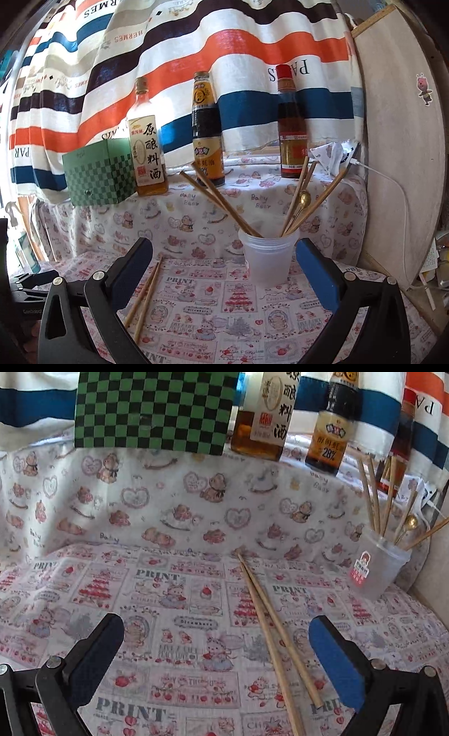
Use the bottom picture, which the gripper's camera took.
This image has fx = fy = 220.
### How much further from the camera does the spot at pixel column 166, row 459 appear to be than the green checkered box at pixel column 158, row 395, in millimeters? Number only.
58

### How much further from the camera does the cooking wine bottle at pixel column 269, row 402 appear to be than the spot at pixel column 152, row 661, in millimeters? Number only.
55

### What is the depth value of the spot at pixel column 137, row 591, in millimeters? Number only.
226

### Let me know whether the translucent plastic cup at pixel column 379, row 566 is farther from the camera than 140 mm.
Yes

